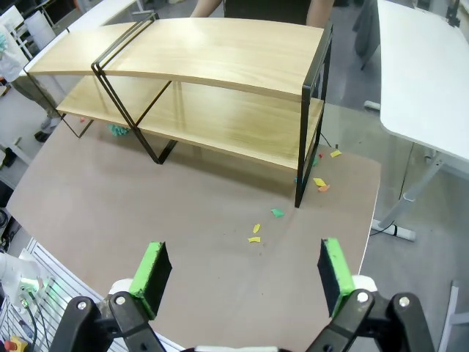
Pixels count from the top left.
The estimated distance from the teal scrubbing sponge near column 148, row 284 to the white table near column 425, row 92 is 41 in.
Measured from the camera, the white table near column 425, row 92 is 29 in away.
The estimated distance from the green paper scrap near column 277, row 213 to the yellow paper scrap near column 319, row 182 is 5 in.
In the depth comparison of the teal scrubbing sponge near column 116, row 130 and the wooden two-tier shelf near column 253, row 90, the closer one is the wooden two-tier shelf.
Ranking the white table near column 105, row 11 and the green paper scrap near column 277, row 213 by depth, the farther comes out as the white table.
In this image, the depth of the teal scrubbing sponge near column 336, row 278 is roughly 4 in.
